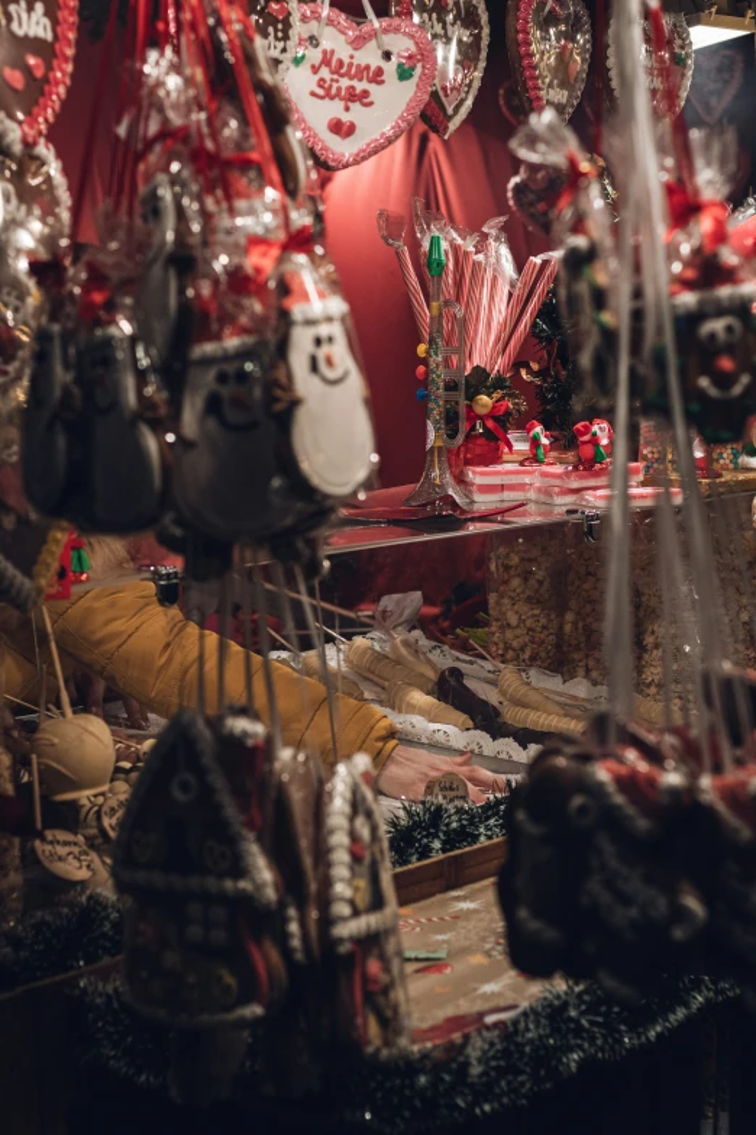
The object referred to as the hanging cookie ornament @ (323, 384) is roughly fifteen centimetres long.
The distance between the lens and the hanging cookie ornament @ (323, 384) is one hundred twenty-five centimetres.
